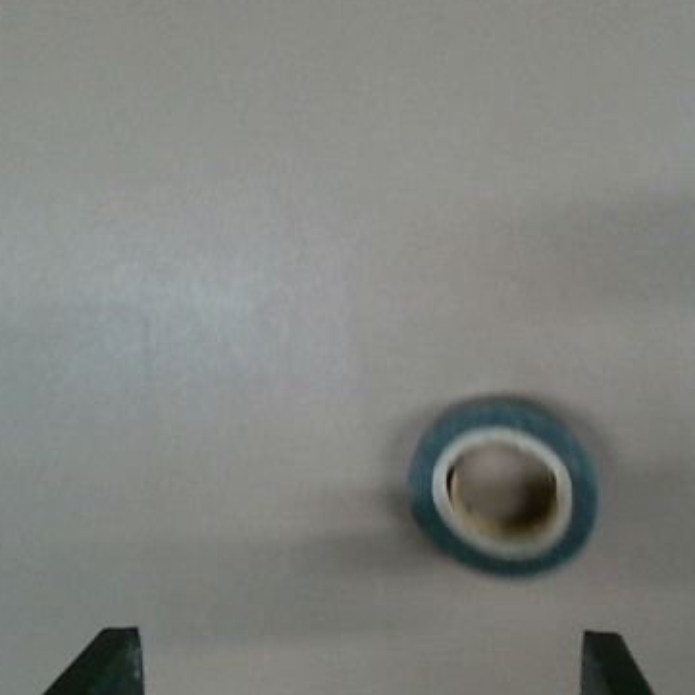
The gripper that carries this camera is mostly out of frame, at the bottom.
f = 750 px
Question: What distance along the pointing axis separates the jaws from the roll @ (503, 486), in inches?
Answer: 2.4

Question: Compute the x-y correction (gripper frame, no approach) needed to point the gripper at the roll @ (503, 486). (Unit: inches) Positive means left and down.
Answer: [-1.5, -1.2]

